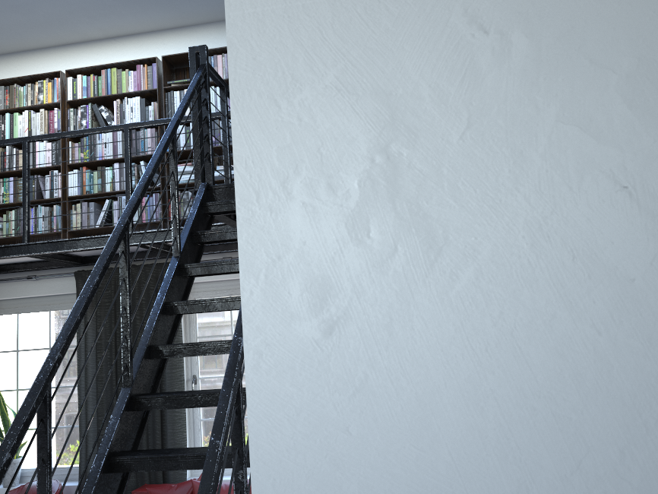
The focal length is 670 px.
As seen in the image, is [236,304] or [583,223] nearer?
[583,223]

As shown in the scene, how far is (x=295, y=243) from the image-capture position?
2.97 ft

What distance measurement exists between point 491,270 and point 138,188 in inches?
81.6

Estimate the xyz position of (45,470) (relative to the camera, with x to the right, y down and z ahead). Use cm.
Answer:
(-78, 62, 187)

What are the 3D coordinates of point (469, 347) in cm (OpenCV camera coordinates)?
(18, 13, 86)

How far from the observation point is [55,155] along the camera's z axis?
5.76 meters

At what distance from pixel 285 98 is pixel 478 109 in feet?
0.86

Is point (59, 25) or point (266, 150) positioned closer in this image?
point (266, 150)

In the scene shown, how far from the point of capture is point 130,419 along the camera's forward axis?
7.99 feet

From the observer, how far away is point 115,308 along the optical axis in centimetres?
570

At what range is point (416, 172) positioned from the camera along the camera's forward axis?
893 millimetres

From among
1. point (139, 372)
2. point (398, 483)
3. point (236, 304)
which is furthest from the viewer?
point (236, 304)

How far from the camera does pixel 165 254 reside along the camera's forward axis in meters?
5.73

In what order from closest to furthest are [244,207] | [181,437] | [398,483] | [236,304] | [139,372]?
[398,483] → [244,207] → [139,372] → [236,304] → [181,437]

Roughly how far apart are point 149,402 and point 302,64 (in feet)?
5.99

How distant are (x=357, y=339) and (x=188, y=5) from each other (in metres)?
5.35

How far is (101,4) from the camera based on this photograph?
546 cm

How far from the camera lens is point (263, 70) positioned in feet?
3.08

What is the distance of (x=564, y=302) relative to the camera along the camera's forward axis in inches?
33.4

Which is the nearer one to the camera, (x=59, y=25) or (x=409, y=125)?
(x=409, y=125)

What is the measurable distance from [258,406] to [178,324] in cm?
213

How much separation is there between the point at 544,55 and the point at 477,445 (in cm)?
51

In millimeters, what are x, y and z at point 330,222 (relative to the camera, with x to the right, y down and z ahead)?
(1, -33, 902)
